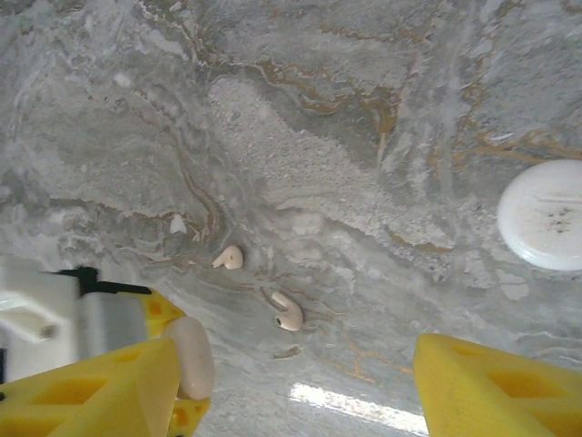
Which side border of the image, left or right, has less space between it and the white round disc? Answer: right
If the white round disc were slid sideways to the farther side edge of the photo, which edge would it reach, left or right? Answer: left
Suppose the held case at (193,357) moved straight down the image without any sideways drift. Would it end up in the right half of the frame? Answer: no
